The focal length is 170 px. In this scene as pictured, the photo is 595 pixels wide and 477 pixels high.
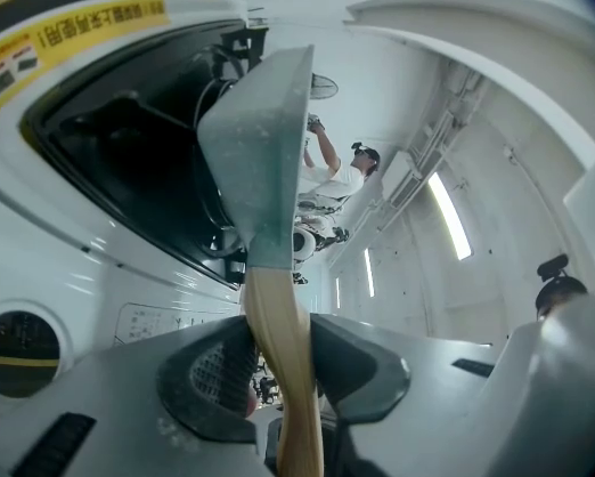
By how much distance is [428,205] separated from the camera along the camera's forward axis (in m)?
2.800

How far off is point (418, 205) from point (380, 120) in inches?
69.51

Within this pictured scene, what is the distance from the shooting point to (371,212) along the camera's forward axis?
391.5cm

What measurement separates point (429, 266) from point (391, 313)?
1.780 metres

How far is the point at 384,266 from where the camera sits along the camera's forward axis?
14.592 ft

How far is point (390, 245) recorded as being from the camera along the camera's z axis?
13.837ft

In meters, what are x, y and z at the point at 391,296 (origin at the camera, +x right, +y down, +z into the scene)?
(2.377, 1.448, 4.025)

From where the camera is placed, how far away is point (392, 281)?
4.052 meters

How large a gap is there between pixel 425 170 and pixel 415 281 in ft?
7.030

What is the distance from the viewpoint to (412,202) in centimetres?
324.2

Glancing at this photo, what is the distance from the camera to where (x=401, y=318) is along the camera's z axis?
3505 millimetres

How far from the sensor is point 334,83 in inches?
66.56

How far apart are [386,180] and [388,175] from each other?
11.8 centimetres

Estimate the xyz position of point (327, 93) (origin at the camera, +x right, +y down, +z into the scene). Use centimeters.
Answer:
(46.0, -196.0, 190.0)

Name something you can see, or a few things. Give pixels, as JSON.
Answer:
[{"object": "handle", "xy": [277, 330]}]
